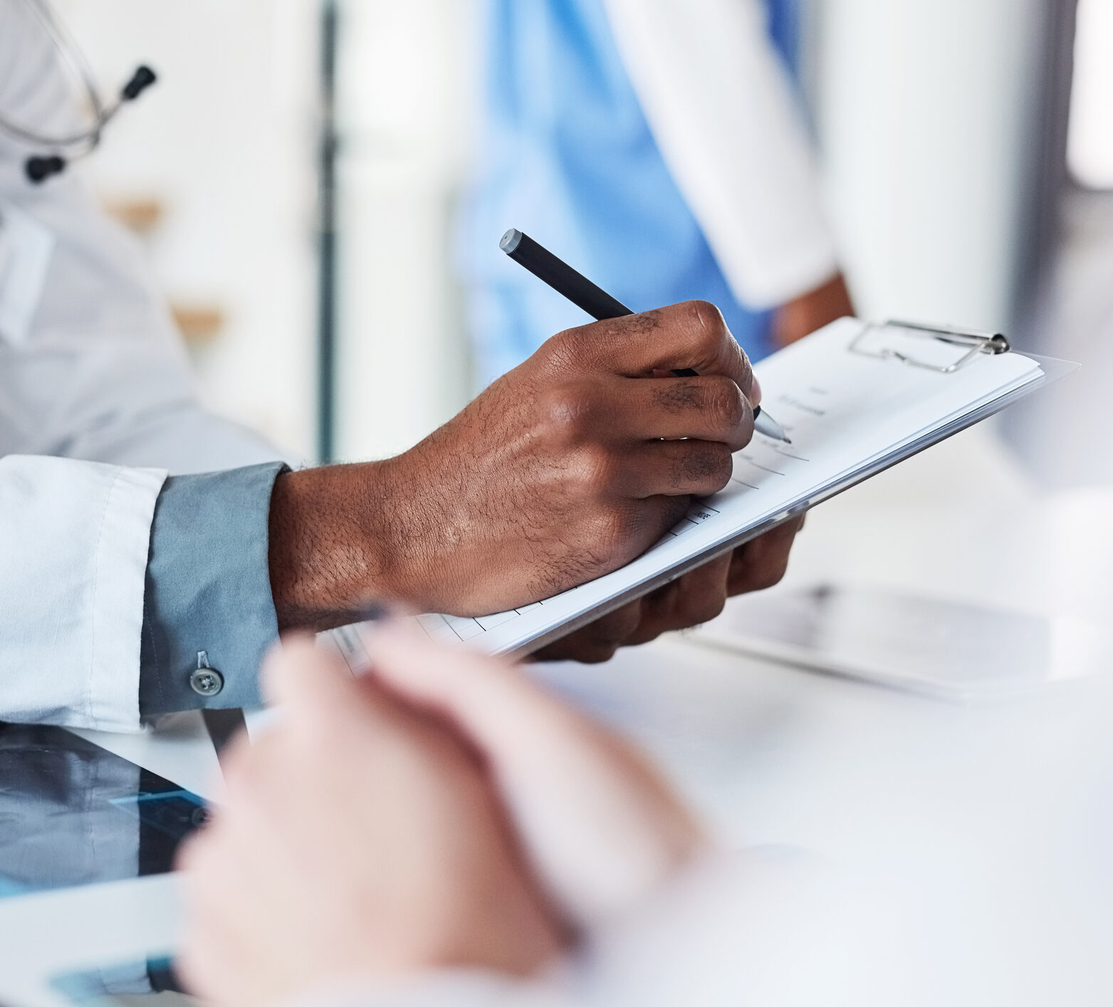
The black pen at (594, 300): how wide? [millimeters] Side to side, the width of the black pen at (594, 300) is about 11 mm.
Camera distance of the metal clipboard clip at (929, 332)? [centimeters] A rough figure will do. The metal clipboard clip at (929, 332) is at a depth of 72 cm.
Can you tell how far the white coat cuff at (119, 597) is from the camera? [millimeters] The camera is separated from the white coat cuff at (119, 597) by 640 mm.
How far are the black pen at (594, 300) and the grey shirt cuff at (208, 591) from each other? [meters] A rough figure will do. The real-world distance between the black pen at (594, 300) and the grey shirt cuff at (208, 591) is approximately 0.19 m.
